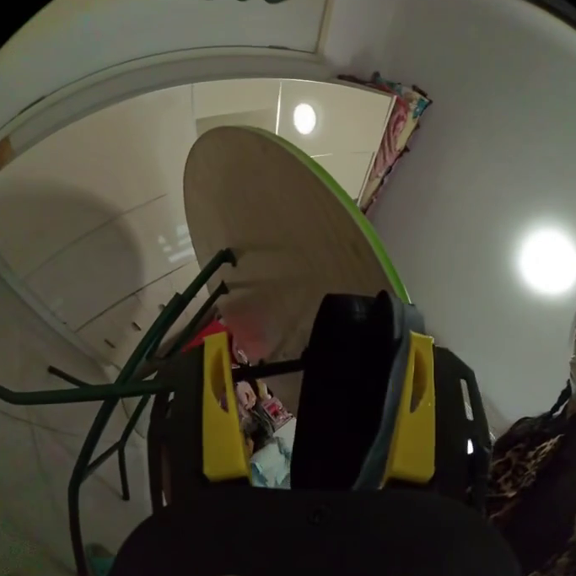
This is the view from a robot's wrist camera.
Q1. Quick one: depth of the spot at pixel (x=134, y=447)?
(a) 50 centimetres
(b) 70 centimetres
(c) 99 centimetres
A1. c

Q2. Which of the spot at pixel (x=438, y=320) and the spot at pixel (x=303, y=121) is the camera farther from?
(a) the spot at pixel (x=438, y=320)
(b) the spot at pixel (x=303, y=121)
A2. a

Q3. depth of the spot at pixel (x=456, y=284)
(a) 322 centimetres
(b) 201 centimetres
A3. b

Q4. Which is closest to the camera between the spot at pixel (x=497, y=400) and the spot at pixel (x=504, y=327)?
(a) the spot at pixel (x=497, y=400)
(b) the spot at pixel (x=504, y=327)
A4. b

